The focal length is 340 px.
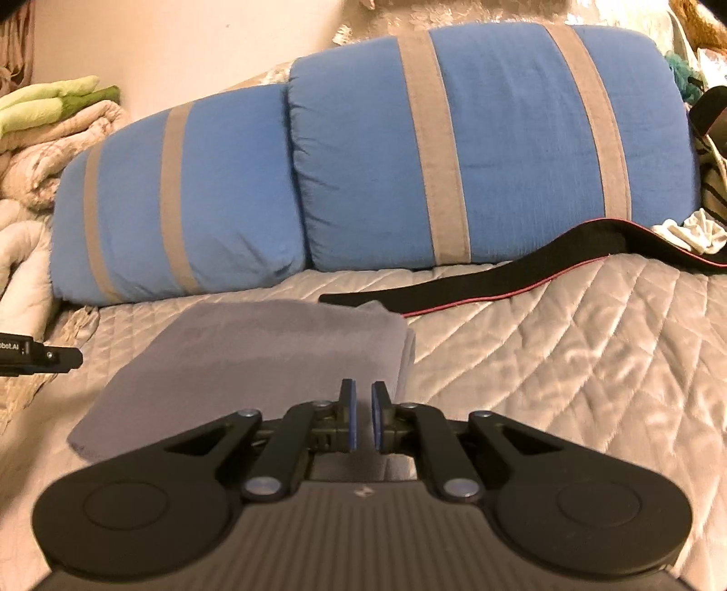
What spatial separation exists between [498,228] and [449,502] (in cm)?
36.1

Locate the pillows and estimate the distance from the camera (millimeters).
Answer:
(364, 159), 379 millimeters

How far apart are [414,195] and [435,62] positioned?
178mm

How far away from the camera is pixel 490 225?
360 millimetres

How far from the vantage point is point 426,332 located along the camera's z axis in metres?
0.31

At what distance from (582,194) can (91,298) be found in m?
0.83

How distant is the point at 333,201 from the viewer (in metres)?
0.41

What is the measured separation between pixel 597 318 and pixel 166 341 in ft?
1.28

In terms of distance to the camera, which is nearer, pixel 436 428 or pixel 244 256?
pixel 436 428

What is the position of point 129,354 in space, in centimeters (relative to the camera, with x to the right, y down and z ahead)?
(-32.9, 6.6, 39.7)

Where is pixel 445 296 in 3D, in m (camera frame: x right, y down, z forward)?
(0.087, -0.012, 0.342)

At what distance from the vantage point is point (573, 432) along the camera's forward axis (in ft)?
0.58

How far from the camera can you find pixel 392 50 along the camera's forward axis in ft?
1.13

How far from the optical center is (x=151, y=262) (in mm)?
476

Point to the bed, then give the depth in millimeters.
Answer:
(568, 364), 231 millimeters

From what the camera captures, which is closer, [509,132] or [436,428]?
[436,428]

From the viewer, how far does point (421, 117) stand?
1.138 ft

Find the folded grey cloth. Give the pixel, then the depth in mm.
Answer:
(255, 359), 250 mm

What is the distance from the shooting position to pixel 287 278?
0.46 meters

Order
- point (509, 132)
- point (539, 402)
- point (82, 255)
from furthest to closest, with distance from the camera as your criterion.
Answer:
point (82, 255), point (509, 132), point (539, 402)
